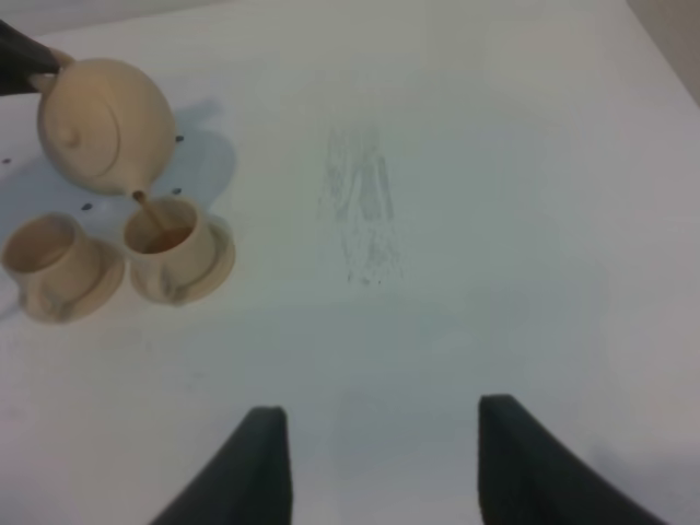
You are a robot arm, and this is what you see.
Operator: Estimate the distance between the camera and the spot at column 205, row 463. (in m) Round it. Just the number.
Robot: 0.38
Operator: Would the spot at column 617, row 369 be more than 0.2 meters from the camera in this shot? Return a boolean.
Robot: True
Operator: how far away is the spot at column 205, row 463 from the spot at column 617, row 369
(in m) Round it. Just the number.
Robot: 0.24
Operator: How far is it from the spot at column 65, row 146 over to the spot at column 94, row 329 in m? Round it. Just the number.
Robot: 0.13
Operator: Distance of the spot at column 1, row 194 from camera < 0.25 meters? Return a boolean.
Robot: False
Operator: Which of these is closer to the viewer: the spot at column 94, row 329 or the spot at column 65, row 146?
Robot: spot at column 65, row 146
